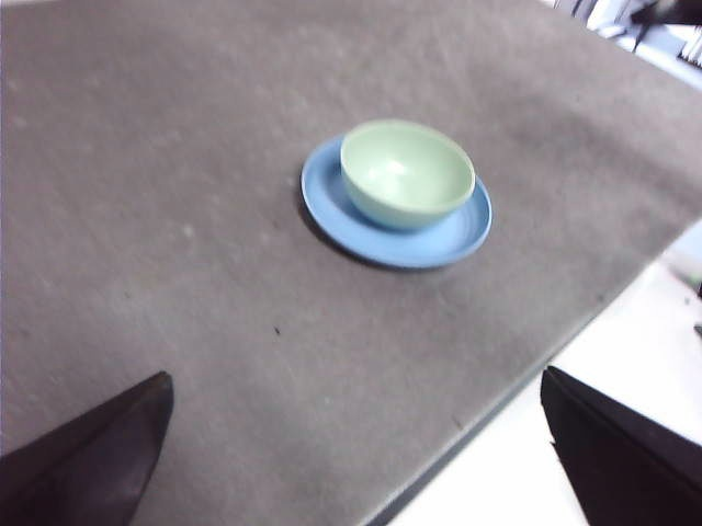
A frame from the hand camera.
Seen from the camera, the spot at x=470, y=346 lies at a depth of 0.429 metres.
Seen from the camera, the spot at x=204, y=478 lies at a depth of 0.325 metres.
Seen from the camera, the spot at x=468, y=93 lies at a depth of 0.717 metres.
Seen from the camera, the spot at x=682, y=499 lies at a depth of 0.075 metres.
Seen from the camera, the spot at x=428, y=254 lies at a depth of 0.485 metres.
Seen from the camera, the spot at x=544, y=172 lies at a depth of 0.622 metres.
